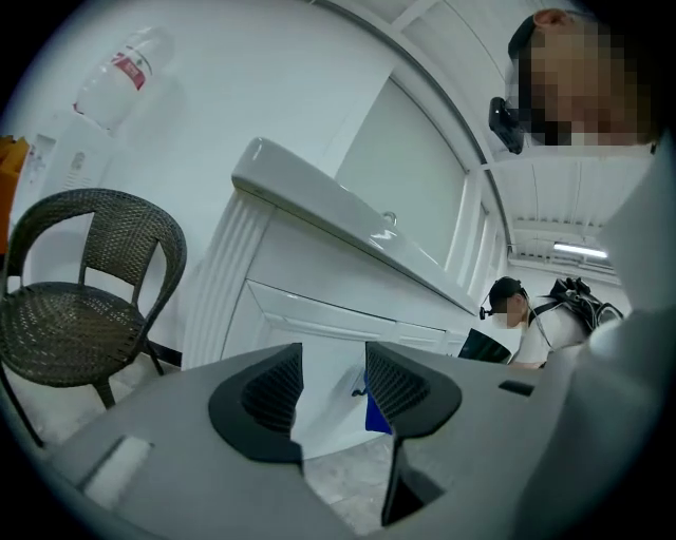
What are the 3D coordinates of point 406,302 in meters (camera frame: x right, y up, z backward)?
(0.147, -0.076, -0.319)

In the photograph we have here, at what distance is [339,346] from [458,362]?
0.22 meters

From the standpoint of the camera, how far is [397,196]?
110.8cm

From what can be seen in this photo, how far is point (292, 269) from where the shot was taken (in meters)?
0.20

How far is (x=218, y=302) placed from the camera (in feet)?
0.52

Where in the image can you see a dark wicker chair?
(75, 307)

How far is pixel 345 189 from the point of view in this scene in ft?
0.57

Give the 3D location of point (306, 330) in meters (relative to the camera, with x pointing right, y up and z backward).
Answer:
(-0.044, -0.095, -0.223)

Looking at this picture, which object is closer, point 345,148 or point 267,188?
point 267,188

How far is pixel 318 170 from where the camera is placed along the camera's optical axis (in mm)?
155

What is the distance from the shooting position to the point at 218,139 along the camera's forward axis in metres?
0.46

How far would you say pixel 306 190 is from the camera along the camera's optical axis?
0.15 metres

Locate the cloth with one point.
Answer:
[377, 412]

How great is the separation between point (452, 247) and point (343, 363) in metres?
1.93

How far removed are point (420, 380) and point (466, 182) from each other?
2611 mm

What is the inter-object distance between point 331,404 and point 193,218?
75.0 centimetres

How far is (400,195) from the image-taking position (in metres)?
1.12

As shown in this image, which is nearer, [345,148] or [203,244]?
[203,244]

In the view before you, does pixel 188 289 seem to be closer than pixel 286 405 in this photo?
No
